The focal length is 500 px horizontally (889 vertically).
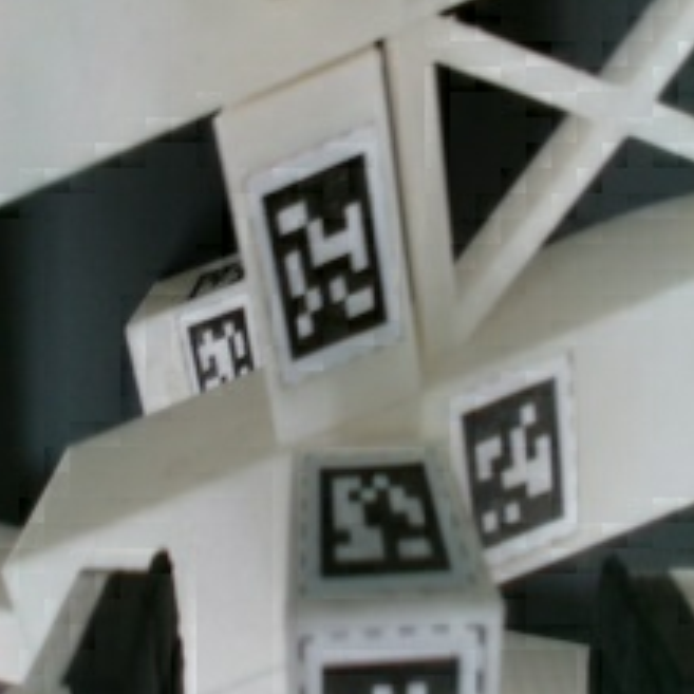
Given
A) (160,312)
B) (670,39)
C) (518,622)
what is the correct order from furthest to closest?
(518,622), (160,312), (670,39)

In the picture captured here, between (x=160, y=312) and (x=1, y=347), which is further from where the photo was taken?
(x=1, y=347)

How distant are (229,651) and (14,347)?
13.7 centimetres

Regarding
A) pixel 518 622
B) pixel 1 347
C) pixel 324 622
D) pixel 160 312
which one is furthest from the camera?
pixel 518 622

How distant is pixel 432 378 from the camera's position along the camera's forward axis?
4.73 inches

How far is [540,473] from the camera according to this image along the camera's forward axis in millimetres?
123

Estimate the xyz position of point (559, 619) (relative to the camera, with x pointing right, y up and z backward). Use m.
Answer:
(0.100, -0.073, -0.237)

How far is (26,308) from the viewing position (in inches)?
7.89

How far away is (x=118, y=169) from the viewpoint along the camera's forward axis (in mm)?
190

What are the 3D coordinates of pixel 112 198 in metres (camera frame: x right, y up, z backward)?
(-0.089, 0.032, -0.192)

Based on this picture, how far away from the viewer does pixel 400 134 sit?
0.364 ft

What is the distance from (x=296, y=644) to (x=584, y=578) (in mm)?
195

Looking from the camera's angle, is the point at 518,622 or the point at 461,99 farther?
the point at 518,622

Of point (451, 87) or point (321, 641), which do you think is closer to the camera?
point (321, 641)

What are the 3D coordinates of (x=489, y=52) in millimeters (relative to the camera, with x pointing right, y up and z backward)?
(31, 36, -109)

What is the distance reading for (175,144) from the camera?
18.8 centimetres

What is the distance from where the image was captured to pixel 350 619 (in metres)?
0.08

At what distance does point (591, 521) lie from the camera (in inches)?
4.99

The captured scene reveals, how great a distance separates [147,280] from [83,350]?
0.03 m

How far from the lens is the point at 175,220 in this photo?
194 millimetres

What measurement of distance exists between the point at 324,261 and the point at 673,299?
82 mm

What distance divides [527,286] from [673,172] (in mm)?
106

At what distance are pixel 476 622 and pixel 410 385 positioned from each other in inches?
1.63
